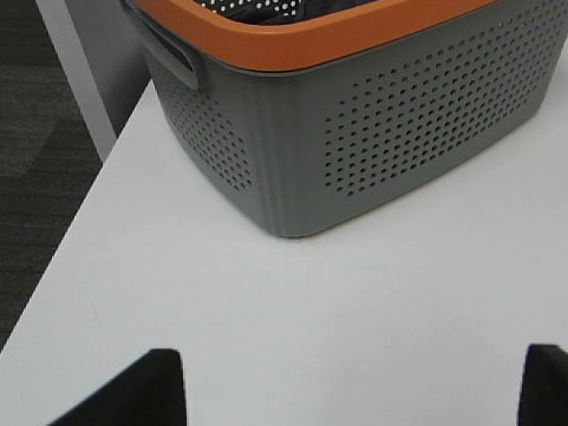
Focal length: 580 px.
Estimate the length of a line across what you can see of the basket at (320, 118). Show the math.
Physical size ≈ 34.9 cm
Edge pixels: (163, 107), (537, 107)
Size in the image = 537 − 163 = 374 px
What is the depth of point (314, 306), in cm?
43.3
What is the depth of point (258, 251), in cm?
46.9
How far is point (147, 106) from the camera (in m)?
0.598
